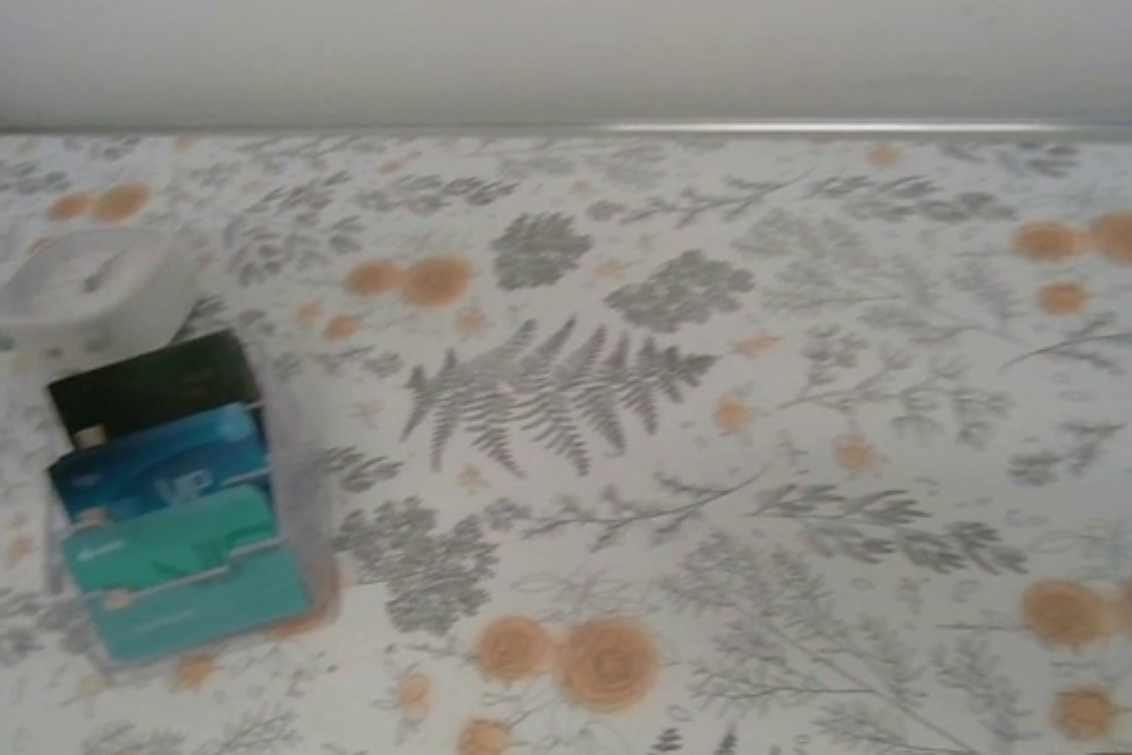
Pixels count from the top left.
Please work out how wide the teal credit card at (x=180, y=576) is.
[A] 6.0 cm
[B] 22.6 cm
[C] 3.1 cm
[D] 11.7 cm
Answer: [A] 6.0 cm
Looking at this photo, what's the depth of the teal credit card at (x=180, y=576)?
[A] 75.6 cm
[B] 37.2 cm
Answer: [B] 37.2 cm
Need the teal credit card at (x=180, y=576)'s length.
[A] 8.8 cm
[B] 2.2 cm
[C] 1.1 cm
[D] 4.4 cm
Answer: [A] 8.8 cm
